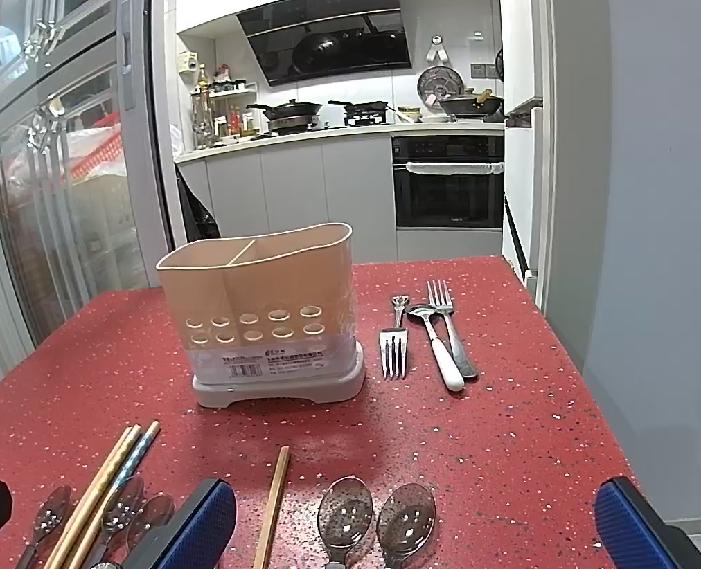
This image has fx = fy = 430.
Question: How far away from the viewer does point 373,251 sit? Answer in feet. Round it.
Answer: 7 ft

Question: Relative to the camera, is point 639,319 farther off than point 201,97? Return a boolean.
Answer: False

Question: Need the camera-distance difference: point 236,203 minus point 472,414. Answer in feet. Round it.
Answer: 7 ft

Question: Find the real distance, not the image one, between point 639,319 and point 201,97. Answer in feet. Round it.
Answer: 9 ft

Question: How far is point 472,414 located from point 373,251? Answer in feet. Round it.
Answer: 6 ft

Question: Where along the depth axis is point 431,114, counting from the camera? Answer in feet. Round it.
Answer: 8 ft

